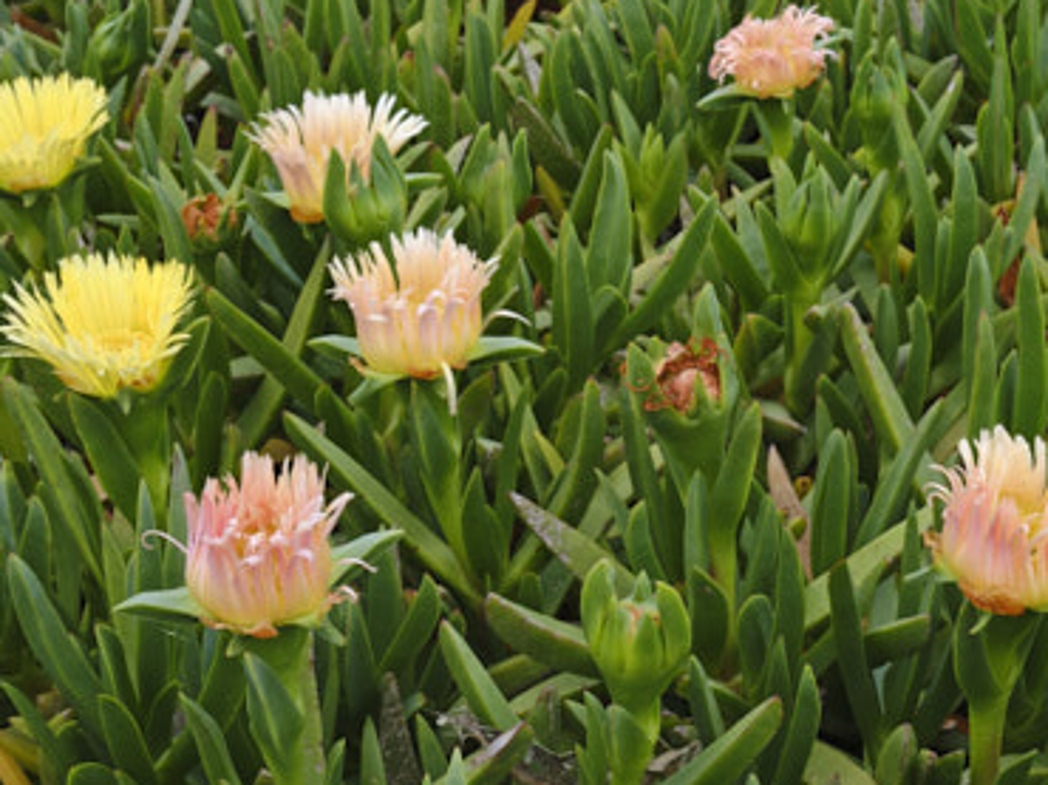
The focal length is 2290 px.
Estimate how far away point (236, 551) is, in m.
0.680
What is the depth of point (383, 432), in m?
0.902
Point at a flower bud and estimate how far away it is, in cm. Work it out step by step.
Location: (635, 636)
Edges: (607, 559), (655, 704)
Span in the image = sqrt((655 - 607)^2 + (704 - 559)^2) = 153 px
Physical span ≈ 4.7 cm
Distance = focal length * physical span / span in the image = 2290 * 4.7 / 153 = 70.3 cm
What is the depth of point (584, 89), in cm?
112.5
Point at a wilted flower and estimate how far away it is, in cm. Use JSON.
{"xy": [1021, 522], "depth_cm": 68.1}
